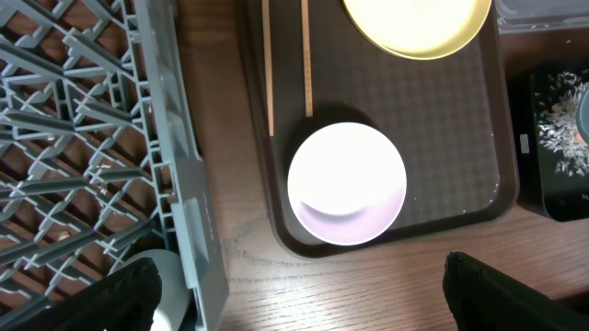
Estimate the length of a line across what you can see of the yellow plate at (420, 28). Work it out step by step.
Real size ≈ 14.3 cm
Edges: (359, 29), (479, 29)
Apparent size = 479 − 359 = 120 px
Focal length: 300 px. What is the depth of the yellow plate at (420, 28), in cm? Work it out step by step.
Depth = focal length × real size ÷ apparent size = 300 × 14.3 ÷ 120 = 35.8 cm
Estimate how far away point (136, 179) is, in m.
0.306
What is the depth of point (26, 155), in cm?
29.0
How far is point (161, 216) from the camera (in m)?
0.300
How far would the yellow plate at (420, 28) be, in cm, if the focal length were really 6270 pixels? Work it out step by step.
Depth = focal length × real size ÷ apparent size = 6270 × 14.3 ÷ 120 = 747.2 cm
